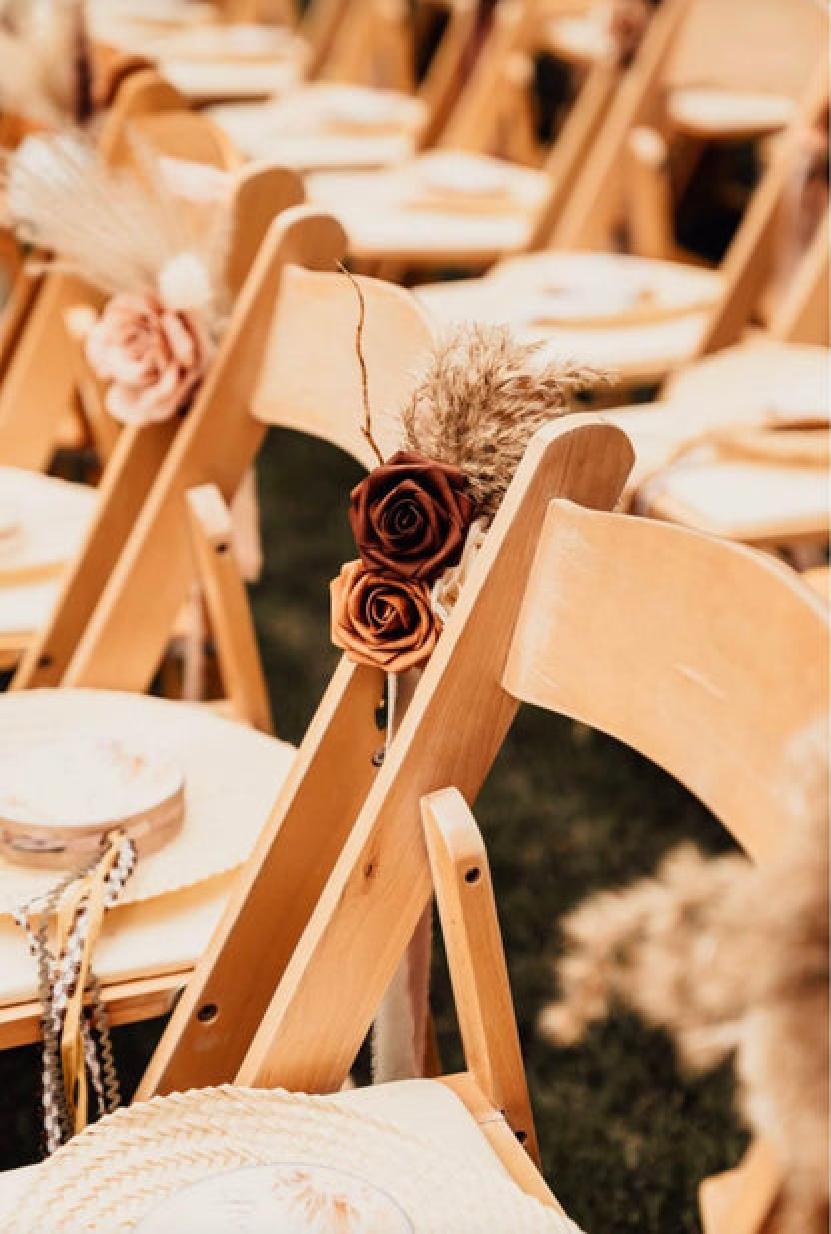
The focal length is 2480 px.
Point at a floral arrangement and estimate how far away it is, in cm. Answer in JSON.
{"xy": [440, 494], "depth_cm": 132.4}
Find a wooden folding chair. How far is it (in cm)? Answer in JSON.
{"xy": [488, 661], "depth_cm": 131.2}
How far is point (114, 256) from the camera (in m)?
1.795
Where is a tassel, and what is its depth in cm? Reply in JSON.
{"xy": [70, 987], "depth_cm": 138.6}
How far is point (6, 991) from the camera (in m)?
1.371
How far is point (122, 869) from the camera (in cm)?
143.8
